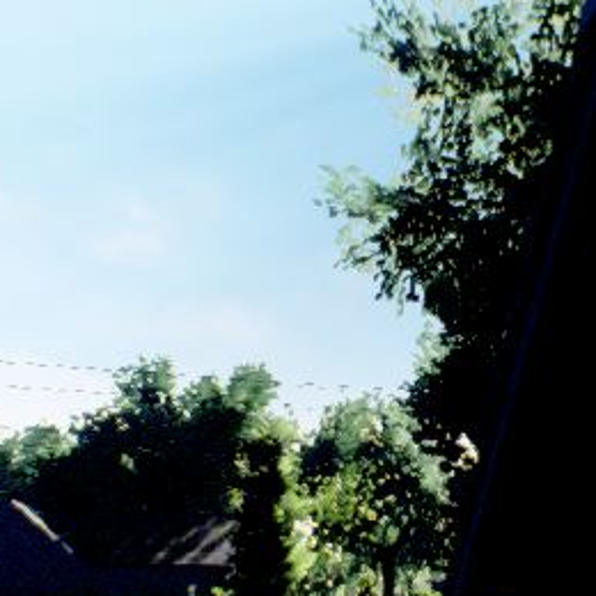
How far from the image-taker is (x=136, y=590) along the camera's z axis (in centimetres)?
5435

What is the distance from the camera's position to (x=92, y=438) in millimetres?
78855

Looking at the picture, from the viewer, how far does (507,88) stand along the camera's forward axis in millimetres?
20149

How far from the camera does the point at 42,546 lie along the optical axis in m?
55.2

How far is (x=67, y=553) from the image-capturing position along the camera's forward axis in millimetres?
54730

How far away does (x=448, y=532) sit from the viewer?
58491 millimetres

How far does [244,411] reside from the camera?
72.5 metres

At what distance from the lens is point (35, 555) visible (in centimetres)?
5494

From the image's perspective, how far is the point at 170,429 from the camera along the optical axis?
256ft
